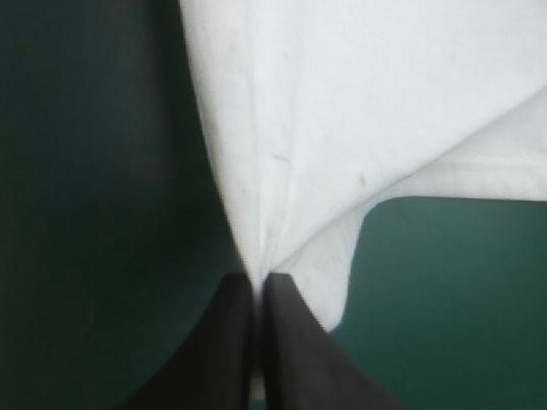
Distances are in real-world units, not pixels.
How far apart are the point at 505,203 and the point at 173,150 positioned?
17.8cm

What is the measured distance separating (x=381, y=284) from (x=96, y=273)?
13.7 cm

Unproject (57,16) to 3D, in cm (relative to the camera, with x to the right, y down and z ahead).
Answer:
(-9.3, -8.1, 21.1)

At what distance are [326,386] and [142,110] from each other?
17.6 cm

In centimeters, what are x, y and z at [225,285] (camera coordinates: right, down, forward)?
(-1.0, 1.7, 10.8)

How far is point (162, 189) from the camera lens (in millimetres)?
225

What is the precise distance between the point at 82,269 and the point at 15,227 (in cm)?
3.3

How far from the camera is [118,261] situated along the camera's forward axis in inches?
8.68

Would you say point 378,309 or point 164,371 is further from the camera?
point 378,309

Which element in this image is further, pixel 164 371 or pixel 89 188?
pixel 89 188

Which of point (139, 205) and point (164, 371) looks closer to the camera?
point (164, 371)

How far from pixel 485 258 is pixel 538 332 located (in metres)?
0.052

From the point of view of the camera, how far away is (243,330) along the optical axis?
93 mm

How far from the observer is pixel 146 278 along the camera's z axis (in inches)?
8.84

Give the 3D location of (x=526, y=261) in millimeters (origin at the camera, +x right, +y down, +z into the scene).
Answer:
(136, 30, 280)

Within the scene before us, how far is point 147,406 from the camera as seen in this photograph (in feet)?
0.223

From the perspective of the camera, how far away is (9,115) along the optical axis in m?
0.207

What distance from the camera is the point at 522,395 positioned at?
0.281m

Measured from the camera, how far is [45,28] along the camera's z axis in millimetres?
209

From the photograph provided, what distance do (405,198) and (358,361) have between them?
0.084 metres

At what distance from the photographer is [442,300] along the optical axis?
0.872ft
